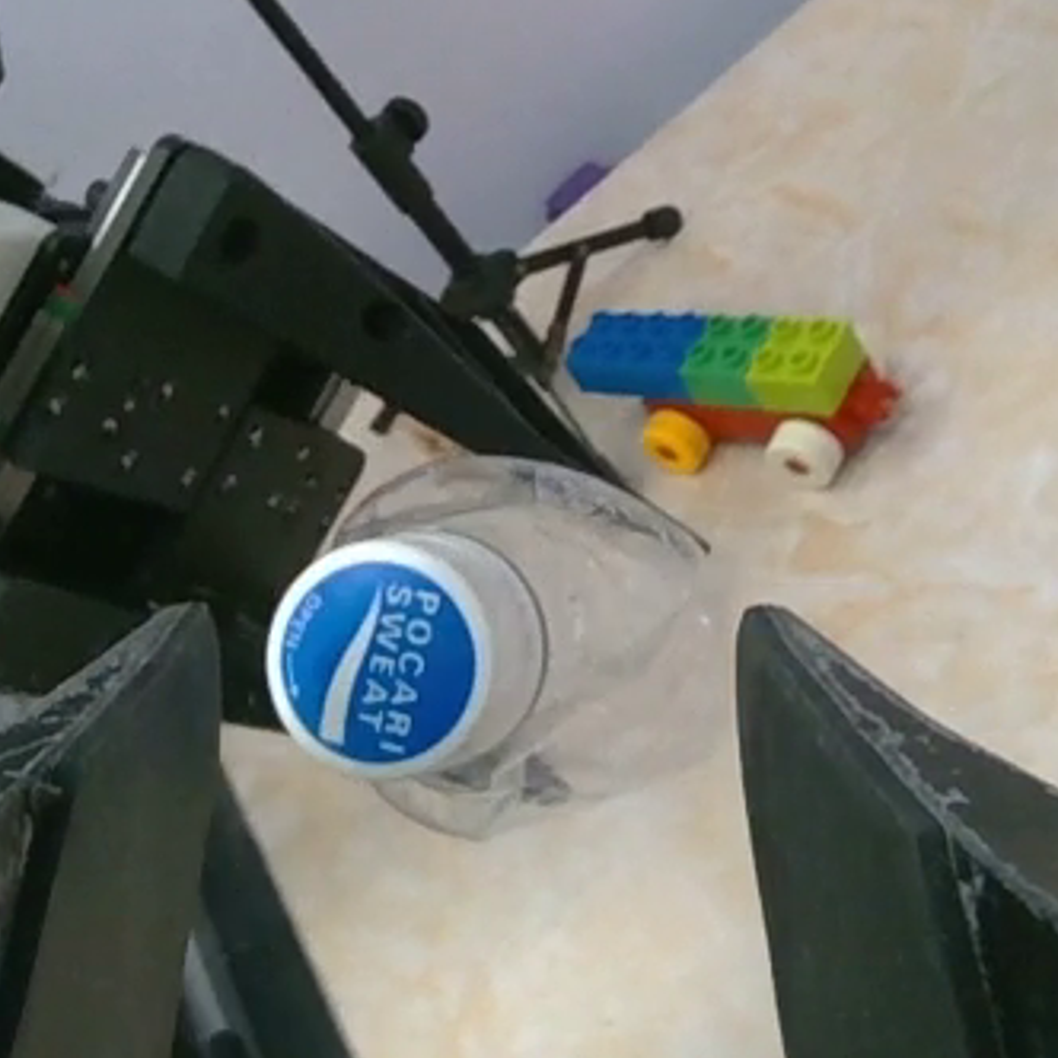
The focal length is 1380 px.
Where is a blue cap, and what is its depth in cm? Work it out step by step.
Location: (380, 623)
Opposite edges: (379, 540), (379, 775)
Span in pixels = 775 - 540 = 235 px
Real span ≈ 2.9 cm
Distance from the camera = focal length · real span / span in pixels = 1380 · 2.9 / 235 = 17.0 cm
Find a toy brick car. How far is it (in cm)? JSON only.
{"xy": [747, 380], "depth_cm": 52.3}
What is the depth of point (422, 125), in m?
0.602
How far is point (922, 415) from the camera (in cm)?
52.8
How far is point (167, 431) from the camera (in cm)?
24.9
